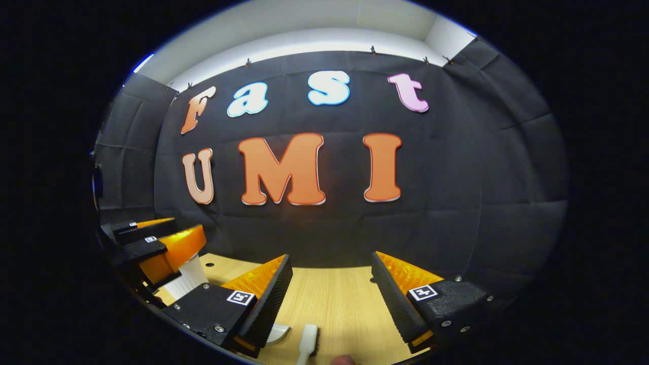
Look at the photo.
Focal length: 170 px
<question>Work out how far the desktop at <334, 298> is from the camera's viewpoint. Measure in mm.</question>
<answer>397 millimetres.</answer>
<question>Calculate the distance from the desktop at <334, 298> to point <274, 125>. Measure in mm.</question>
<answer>685 millimetres.</answer>
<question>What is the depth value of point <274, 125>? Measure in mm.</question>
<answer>508 millimetres.</answer>
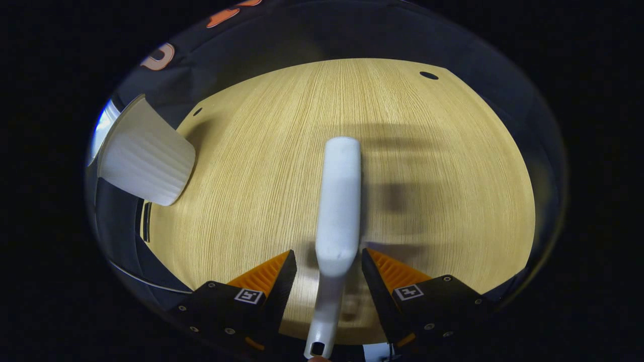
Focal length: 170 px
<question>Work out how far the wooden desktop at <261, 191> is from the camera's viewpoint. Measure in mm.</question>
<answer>180 millimetres.</answer>
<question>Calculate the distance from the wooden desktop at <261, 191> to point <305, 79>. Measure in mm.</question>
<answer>287 millimetres.</answer>
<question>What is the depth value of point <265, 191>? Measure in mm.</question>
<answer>179 millimetres.</answer>
